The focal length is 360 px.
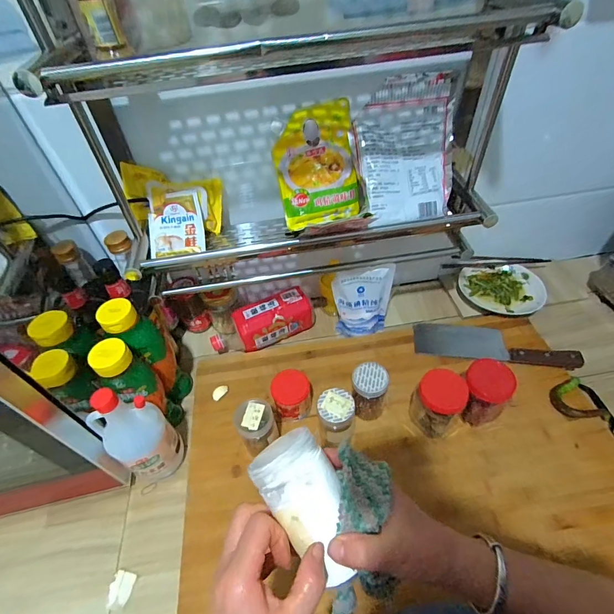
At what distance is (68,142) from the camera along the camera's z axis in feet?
1.85

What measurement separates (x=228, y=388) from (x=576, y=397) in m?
0.63

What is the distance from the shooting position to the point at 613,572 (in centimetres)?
47.4

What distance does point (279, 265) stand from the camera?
0.78 meters

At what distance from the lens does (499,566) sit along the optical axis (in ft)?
0.87

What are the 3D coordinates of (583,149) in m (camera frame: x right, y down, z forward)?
(0.840, -0.477, 1.090)

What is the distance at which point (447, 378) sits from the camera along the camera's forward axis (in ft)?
1.84

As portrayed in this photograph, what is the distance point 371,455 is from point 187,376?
390 millimetres

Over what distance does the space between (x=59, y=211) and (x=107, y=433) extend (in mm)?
376

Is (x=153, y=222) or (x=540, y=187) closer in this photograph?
(x=153, y=222)

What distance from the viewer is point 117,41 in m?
0.41

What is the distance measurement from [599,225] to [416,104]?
0.81 metres

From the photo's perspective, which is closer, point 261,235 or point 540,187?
point 261,235

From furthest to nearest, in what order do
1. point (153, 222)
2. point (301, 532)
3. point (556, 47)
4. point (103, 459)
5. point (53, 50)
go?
point (556, 47), point (153, 222), point (103, 459), point (53, 50), point (301, 532)

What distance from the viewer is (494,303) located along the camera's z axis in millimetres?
805

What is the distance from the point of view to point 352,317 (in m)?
0.73

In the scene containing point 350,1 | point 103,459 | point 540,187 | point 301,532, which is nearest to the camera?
point 301,532

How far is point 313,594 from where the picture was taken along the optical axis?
0.762 feet

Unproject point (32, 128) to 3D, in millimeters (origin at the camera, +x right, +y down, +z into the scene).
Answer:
(-399, -260, 522)

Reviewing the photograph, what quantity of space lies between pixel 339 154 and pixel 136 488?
0.65m

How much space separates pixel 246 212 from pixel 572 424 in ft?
2.23

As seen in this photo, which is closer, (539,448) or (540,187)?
(539,448)

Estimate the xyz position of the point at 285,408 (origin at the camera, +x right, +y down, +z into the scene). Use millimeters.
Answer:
(-37, 173, 612)
